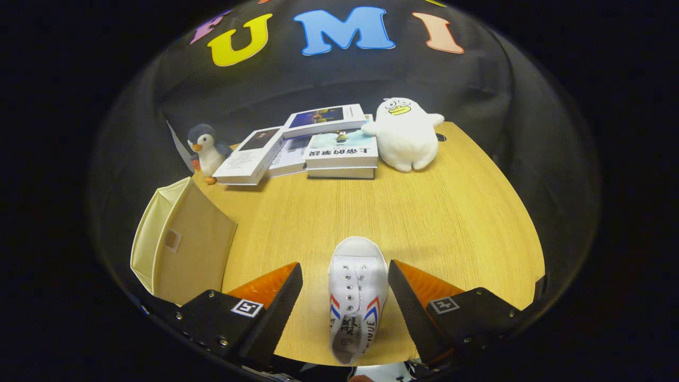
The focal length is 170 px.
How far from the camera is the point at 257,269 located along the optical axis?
0.287 m

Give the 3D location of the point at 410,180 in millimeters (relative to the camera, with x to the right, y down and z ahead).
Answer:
(152, -45, 382)

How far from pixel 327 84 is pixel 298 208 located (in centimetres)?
57.8

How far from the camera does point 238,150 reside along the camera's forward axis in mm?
483

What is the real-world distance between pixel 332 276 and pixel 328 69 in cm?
74.9

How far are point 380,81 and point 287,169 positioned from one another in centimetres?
53.3

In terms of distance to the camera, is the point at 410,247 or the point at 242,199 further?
the point at 242,199

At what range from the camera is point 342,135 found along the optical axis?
0.433m

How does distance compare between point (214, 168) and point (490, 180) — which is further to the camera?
point (214, 168)

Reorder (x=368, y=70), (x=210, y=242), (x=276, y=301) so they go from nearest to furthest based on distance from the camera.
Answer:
(x=276, y=301), (x=210, y=242), (x=368, y=70)

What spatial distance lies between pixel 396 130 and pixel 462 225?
0.270m

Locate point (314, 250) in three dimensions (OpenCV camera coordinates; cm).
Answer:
(-5.5, 11.1, 30.6)

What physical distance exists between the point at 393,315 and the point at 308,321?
0.140 m

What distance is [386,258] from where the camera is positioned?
0.276 metres

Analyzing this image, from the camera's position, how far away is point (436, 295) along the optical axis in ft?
0.262

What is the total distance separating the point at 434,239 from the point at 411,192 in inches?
5.09

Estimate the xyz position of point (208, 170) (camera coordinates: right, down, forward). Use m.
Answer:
(-0.473, -0.108, 0.465)

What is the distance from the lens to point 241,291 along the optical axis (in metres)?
0.084

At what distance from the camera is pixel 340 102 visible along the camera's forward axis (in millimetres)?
625

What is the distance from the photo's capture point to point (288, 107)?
641mm

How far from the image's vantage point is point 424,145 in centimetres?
34.0

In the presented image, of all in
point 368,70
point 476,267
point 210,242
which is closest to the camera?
point 476,267
